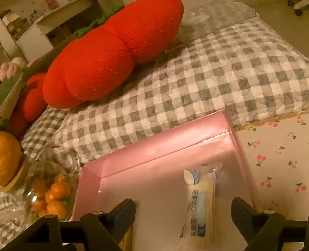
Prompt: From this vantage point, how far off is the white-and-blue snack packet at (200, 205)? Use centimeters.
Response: about 22.3 cm

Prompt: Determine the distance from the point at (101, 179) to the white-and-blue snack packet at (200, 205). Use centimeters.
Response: about 21.7 cm

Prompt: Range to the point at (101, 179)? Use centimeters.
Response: about 38.0 cm

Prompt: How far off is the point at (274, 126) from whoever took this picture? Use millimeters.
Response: about 281 mm

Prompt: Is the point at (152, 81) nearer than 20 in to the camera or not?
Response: yes

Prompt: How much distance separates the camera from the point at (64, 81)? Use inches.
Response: about 15.0 in

